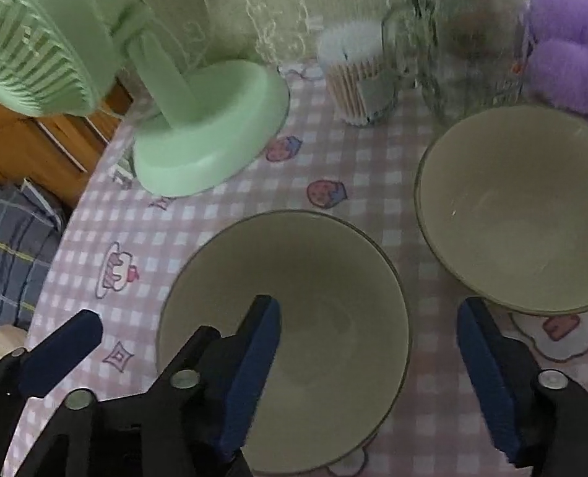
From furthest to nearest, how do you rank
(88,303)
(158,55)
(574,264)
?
(88,303)
(158,55)
(574,264)

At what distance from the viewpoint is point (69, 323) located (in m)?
0.15

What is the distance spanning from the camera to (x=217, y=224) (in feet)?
0.98

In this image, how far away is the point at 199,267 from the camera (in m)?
0.20

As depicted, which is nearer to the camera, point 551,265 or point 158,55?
point 551,265

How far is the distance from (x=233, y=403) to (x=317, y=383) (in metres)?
0.12

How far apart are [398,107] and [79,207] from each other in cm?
34.7

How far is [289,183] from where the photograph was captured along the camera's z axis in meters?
0.29

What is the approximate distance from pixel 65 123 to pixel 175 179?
391mm

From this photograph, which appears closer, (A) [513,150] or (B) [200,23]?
(A) [513,150]

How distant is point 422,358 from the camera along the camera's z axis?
0.20m

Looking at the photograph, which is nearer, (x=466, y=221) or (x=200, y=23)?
(x=466, y=221)

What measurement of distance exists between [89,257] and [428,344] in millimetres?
309

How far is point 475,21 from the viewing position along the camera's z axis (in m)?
0.19

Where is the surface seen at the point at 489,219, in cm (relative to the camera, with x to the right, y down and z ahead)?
(11.0, -1.0, 19.6)

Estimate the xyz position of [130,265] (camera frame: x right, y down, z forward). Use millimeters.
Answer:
(-143, 25, 311)

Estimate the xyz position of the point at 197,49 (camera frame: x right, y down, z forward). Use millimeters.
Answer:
(-119, -211, 390)

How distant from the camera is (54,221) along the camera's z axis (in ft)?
2.65

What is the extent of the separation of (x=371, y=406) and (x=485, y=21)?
22.4 centimetres

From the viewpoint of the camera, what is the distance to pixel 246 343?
0.10 m

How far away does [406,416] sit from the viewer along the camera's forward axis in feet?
0.62

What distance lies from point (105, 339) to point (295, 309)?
0.603 feet

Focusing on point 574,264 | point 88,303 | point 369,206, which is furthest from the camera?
point 88,303
